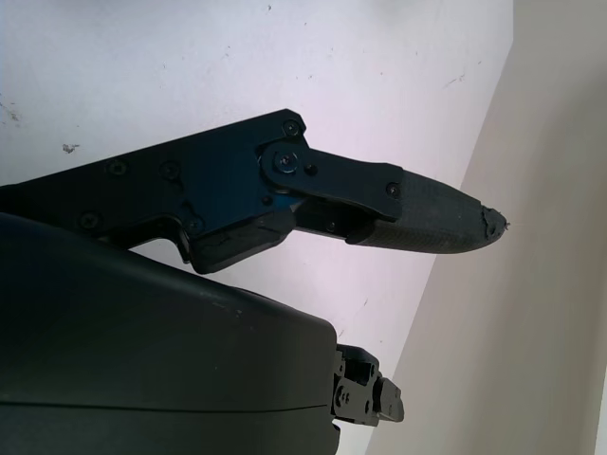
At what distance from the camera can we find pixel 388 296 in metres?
0.469

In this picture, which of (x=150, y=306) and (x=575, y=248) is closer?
(x=150, y=306)

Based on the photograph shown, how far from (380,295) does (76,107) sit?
14.61 inches

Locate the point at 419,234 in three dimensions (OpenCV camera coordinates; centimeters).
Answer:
(2.7, 0.1, 9.2)

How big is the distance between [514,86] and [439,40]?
0.383 m

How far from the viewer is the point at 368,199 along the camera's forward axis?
0.085 m

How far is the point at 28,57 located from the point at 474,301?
65.1 centimetres

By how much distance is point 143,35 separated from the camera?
0.165 metres

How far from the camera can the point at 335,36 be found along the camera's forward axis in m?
0.274

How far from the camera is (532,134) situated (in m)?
0.695

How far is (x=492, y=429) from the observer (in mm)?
571

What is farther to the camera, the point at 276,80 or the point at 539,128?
the point at 539,128

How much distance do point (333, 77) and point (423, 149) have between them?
219 mm

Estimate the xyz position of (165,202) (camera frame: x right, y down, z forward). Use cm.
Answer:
(-2.8, -0.5, 7.3)

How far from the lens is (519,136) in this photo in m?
0.698

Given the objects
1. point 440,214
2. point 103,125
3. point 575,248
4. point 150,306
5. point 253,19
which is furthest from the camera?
point 575,248

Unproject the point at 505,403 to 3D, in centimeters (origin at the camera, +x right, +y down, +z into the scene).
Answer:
(30.4, 27.4, 57.8)

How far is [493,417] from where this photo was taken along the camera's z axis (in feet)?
1.888

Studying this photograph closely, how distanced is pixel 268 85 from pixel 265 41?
0.99 inches

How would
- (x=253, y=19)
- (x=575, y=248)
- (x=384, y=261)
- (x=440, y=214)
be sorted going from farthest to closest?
1. (x=575, y=248)
2. (x=384, y=261)
3. (x=253, y=19)
4. (x=440, y=214)

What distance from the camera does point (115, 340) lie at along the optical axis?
57mm

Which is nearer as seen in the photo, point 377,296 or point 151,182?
point 151,182

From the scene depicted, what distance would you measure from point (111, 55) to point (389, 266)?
0.368m
